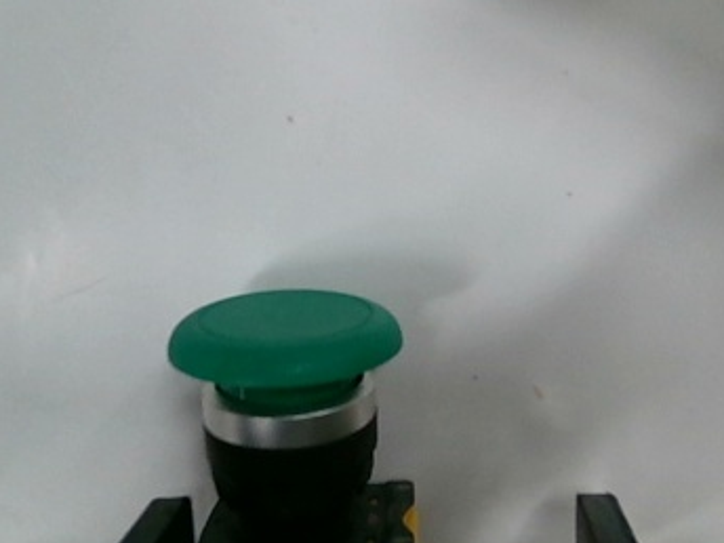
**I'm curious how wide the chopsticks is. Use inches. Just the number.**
Not in the image.

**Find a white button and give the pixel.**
No white button in this image.

**the button, width
Use inches. Just the number.**
1.6

